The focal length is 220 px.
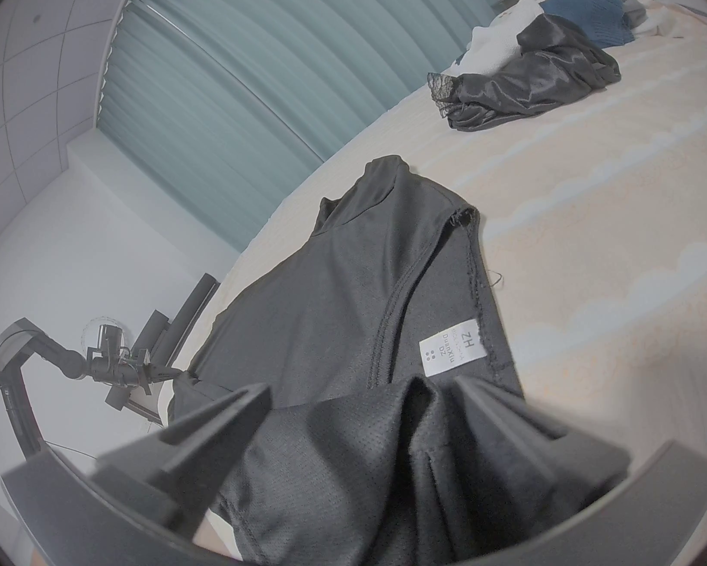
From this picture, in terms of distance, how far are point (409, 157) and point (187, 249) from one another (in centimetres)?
255.1

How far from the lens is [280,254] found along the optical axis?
0.473m

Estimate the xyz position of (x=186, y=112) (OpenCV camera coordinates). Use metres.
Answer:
(-1.368, -1.370, 1.256)

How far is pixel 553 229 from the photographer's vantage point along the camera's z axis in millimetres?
92

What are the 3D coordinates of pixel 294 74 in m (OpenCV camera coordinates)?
(-0.374, -1.303, 1.048)

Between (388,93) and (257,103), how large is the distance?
90.3cm

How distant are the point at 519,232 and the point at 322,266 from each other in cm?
19.8

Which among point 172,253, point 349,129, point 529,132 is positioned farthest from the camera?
point 172,253

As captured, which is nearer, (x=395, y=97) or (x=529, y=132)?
(x=529, y=132)

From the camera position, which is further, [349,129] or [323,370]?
[349,129]

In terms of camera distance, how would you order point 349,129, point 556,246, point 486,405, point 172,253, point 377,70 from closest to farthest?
point 486,405
point 556,246
point 377,70
point 349,129
point 172,253

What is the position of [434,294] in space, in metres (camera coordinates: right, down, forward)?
(0.048, 0.007, 0.128)

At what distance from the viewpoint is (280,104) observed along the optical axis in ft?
3.968

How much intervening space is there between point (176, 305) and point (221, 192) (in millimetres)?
1233

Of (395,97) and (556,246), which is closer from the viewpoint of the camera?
(556,246)

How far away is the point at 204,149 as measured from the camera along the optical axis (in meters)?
1.513

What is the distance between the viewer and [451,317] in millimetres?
110

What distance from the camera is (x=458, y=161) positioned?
0.198m

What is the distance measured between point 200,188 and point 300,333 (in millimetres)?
2388

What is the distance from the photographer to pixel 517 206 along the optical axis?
0.118m

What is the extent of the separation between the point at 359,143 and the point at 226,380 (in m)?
0.840

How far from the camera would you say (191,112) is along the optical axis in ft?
4.137

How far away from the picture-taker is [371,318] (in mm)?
148
